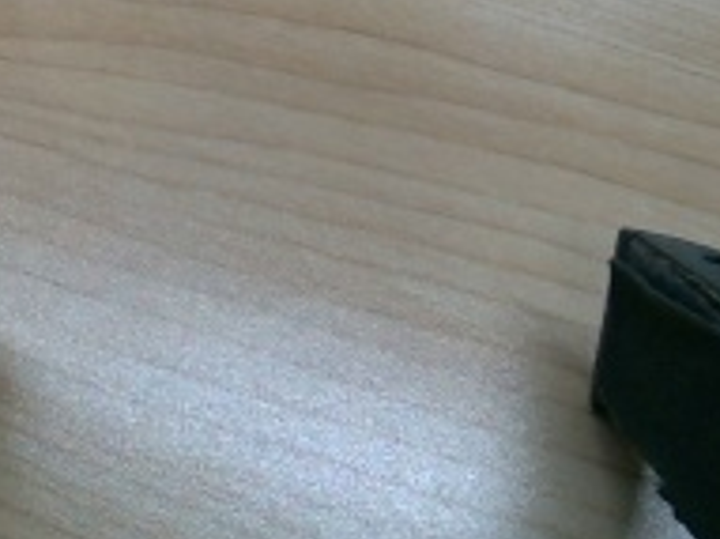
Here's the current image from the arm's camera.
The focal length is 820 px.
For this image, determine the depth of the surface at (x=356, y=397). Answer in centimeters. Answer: 10.8 centimetres.
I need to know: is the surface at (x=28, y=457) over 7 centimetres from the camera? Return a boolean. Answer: True
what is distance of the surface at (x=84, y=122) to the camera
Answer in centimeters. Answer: 11.9 centimetres.
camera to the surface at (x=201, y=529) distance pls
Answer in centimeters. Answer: 9.8 centimetres.
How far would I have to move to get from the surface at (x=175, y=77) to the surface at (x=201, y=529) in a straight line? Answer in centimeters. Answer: 6.8 centimetres.
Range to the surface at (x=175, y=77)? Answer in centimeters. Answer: 12.5 centimetres.
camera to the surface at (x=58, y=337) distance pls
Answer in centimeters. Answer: 10.5 centimetres.
